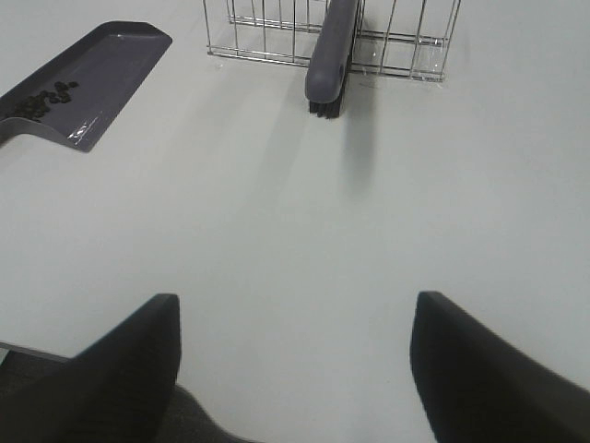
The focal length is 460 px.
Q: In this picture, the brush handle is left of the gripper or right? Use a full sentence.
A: Compared with the jaws, the brush handle is off to the right.
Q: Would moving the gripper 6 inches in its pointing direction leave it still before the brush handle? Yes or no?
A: yes
